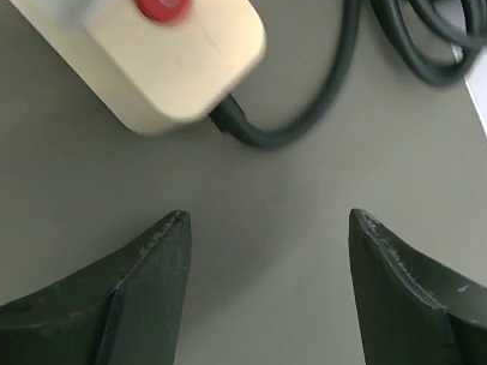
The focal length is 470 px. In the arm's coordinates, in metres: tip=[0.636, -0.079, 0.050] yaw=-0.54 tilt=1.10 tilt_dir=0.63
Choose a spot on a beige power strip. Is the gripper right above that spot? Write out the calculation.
Beige power strip: pixel (158, 76)
Going straight down, the gripper lands at: (227, 220)
Gap right in the picture ≈ -0.040 m
Gap up in the picture ≈ 0.040 m
Picture right, in the arm's axes = (cos(yaw), sin(yaw)) = (cos(-0.54), sin(-0.54)) = (0.858, -0.514)
Picture up, in the arm's axes = (-sin(yaw), cos(yaw)) = (0.514, 0.858)
Move = gap right × picture right + gap up × picture up = -0.040 × (0.858, -0.514) + 0.040 × (0.514, 0.858) = (-0.014, 0.055) m
Target = tip + move = (0.636, -0.079) + (-0.014, 0.055) = (0.622, -0.024) m
Length of the move = √((-0.014)² + 0.055²) = 0.057 m
Lined up (within 0.02 m)? 0.057 ≥ 0.02, so no
